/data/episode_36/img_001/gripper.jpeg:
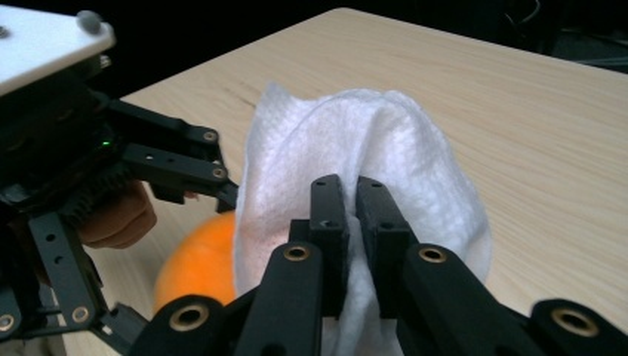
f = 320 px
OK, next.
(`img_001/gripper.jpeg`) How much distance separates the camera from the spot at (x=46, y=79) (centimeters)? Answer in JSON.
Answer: {"estimate_cm": 10.7}
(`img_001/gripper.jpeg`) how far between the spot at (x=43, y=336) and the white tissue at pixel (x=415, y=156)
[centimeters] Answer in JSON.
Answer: {"estimate_cm": 15.5}
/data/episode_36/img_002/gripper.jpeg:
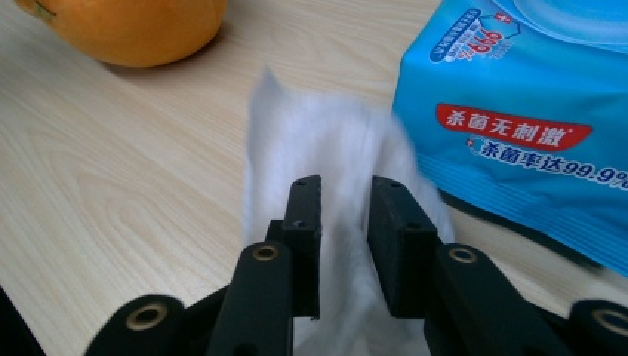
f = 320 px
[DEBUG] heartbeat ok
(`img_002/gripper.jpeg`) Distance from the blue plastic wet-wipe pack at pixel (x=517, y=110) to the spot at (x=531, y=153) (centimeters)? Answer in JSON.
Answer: {"estimate_cm": 1.7}
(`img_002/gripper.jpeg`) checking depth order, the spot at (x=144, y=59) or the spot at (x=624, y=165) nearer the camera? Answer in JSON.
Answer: {"estimate": "spot at (x=624, y=165)"}
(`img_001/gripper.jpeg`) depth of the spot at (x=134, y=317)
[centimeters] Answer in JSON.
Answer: {"estimate_cm": 12.3}
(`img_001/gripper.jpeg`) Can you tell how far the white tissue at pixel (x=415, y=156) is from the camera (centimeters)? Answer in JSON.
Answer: {"estimate_cm": 12.0}
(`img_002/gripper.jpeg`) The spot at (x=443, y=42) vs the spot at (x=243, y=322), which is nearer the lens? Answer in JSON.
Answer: {"estimate": "spot at (x=243, y=322)"}
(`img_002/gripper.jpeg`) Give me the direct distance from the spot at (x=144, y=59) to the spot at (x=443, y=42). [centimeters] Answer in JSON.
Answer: {"estimate_cm": 21.1}
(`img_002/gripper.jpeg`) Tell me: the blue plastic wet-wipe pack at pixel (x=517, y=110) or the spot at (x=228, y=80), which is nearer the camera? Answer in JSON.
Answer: {"estimate": "blue plastic wet-wipe pack at pixel (x=517, y=110)"}
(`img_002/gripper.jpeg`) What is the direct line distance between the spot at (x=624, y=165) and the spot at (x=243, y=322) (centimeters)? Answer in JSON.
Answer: {"estimate_cm": 12.4}
